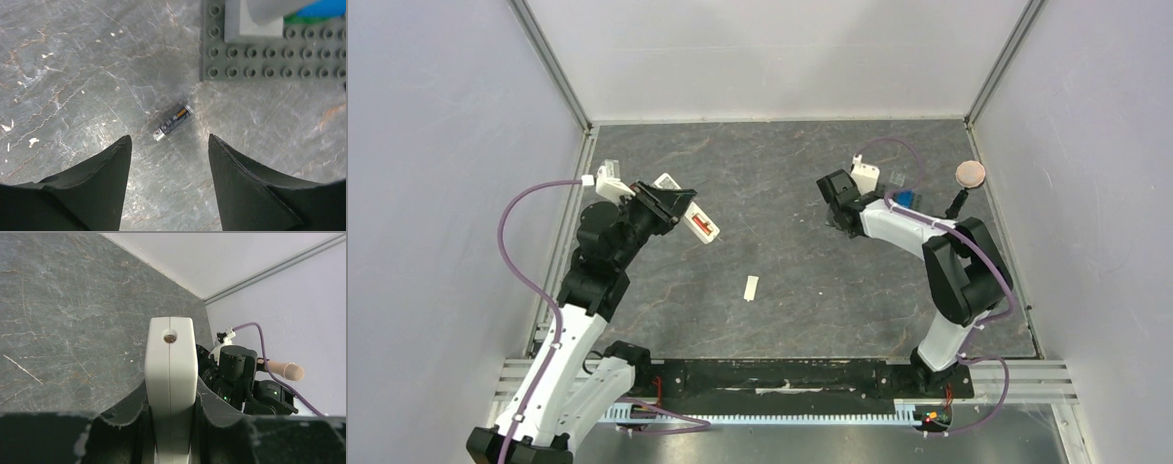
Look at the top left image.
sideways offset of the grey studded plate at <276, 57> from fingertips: Right: 0.09 metres
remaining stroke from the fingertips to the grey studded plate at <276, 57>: 0.07 metres
